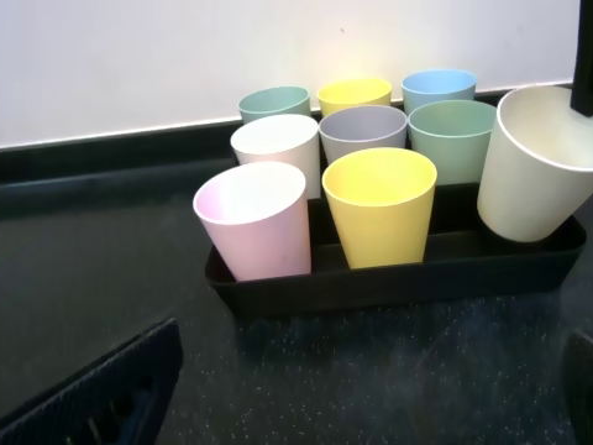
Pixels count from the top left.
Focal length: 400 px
### If you counted objects on each side of the photo's vertical midline, which side's count, right or left, would leave out the white cup at x=557, y=150?
A) left B) right
A)

### If the white cup at x=557, y=150 and the yellow cup at x=378, y=179 traded places in a tray, with the white cup at x=557, y=150 moving to where the yellow cup at x=378, y=179 is, which way in the image would the white cup at x=557, y=150 move, left or right?
A) right B) left
B)

